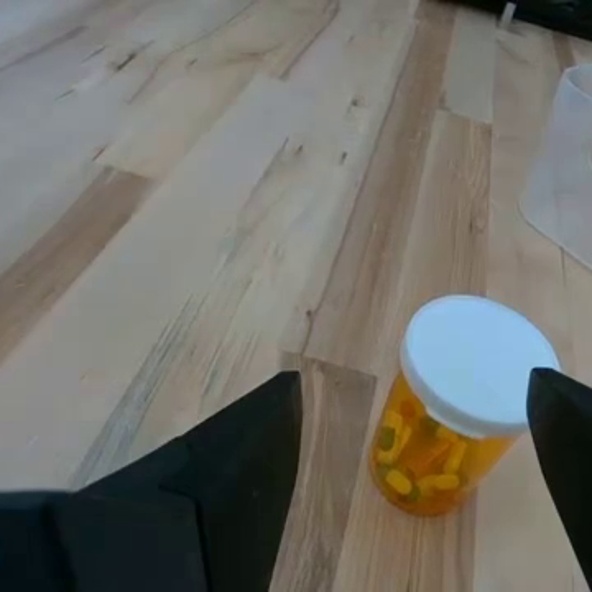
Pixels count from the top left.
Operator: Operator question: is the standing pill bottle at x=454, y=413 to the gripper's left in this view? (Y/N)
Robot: N
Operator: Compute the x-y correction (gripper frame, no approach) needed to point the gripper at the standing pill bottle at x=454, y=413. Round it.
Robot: 0.01 m right, 0.02 m down
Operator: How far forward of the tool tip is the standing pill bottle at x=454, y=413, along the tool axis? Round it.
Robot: 0.03 m
